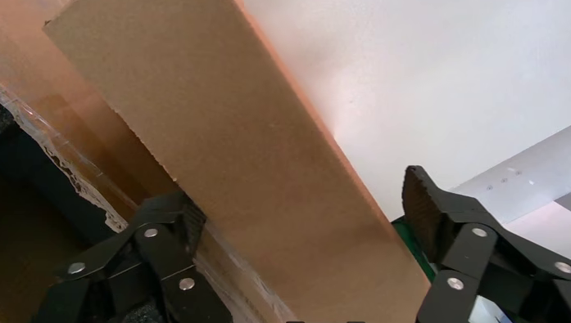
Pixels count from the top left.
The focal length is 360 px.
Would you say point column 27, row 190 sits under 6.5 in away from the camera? no
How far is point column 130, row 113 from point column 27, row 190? 15 in
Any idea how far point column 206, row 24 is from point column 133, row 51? 1 in
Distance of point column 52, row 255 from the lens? 16 in
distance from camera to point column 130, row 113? 4 in
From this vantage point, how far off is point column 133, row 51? 4 in
